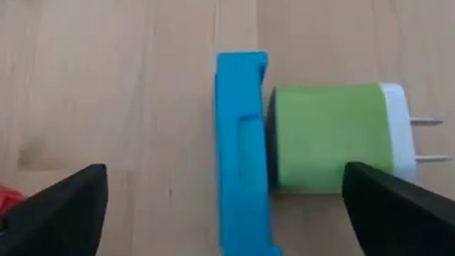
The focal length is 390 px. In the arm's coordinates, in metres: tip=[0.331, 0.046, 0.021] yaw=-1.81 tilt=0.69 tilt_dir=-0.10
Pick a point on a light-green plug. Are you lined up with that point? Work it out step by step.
Light-green plug: at (293, 138)
Spot straight below the gripper: (233, 182)
Offset right in the picture ~ 0.018 m
Offset up in the picture ~ 0.014 m
Picture right, in the arm's axes = (cos(yaw), sin(yaw)) = (cos(-1.81), sin(-1.81)) = (-0.237, -0.972)
Picture up, in the arm's axes = (-sin(yaw), cos(yaw)) = (0.972, -0.237)
Move = offset right * picture right + offset up * picture up = 0.018 * (-0.237, -0.972) + 0.014 * (0.972, -0.237) = (0.009, -0.021) m
New position = tip + move = (0.331, 0.046) + (0.009, -0.021) = (0.340, 0.025) m
Length of the move = sqrt(0.009**2 + (-0.021)**2) = 0.023 m
Lined up (within 0.02 m)? 0.023 >= 0.02, so no
